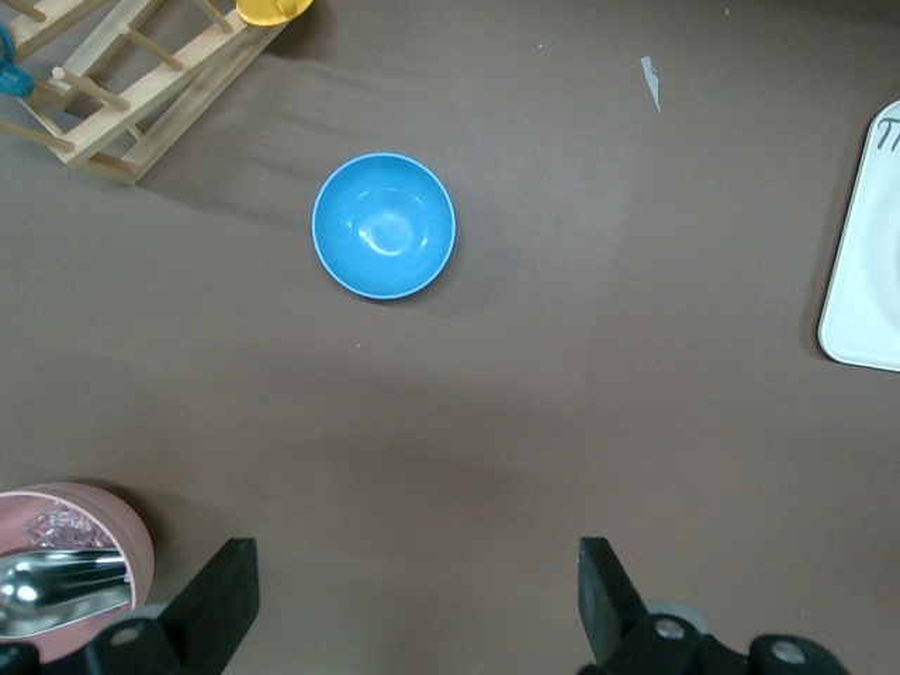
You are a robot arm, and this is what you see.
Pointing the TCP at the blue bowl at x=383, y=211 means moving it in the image up.
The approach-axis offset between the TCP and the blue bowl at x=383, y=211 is thirty-nine centimetres.
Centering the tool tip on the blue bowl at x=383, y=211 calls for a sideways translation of six centimetres left.
